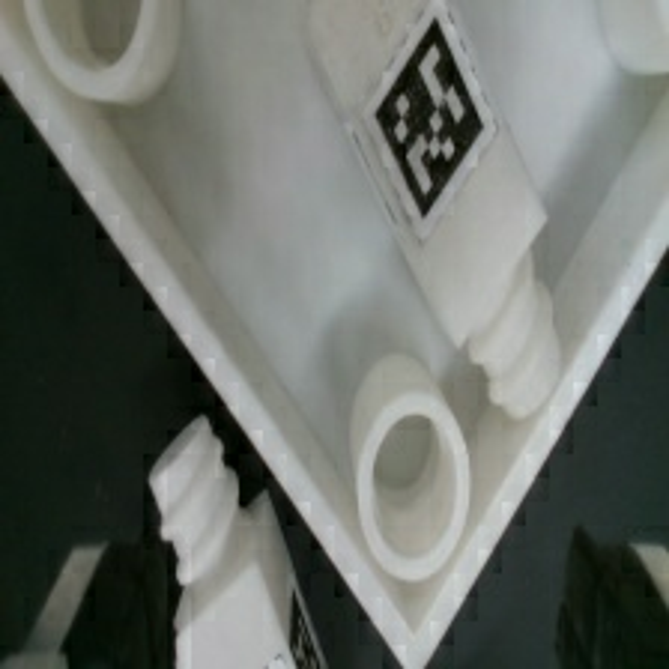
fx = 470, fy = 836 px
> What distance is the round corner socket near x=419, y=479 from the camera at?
Close to 6.3 inches.
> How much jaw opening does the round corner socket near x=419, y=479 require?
It's about 1.3 inches across.
